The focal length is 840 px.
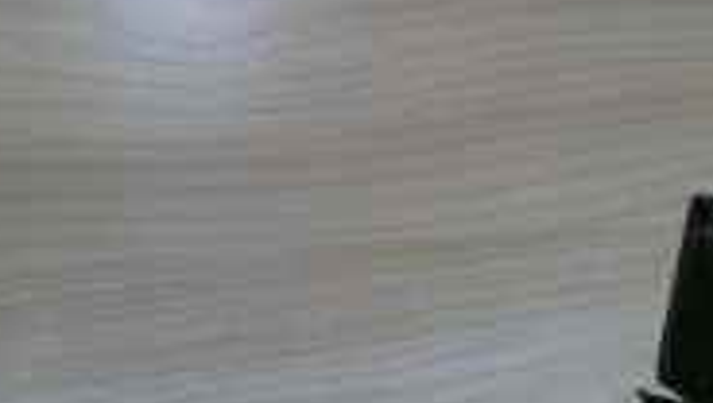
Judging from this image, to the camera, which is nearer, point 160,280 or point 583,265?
point 160,280

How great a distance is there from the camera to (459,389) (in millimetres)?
134

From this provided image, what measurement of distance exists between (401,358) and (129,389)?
4.3 cm

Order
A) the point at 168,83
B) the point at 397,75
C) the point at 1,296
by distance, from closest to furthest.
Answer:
1. the point at 1,296
2. the point at 168,83
3. the point at 397,75

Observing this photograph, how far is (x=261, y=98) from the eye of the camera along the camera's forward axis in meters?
0.160

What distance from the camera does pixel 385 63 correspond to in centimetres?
17.7

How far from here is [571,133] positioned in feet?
0.595

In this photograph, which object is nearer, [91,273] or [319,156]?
[91,273]

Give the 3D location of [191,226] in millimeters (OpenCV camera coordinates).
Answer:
(-27, 4, 136)

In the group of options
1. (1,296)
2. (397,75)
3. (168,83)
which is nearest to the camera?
(1,296)

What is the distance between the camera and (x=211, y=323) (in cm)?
12.6

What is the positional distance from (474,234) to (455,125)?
0.026 metres

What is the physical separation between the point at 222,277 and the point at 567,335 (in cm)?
5.9

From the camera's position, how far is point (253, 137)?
153 mm

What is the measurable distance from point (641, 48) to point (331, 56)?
0.078 m

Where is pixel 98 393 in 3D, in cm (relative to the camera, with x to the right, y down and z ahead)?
(-3.6, 2.7, 11.3)

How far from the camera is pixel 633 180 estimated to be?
0.178 meters

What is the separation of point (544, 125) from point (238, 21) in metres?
0.066

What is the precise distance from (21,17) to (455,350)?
99 millimetres

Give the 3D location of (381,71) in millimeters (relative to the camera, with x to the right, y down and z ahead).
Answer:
(4, -26, 175)

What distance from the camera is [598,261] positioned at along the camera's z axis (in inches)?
6.35

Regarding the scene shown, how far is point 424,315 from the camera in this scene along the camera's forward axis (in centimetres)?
14.1
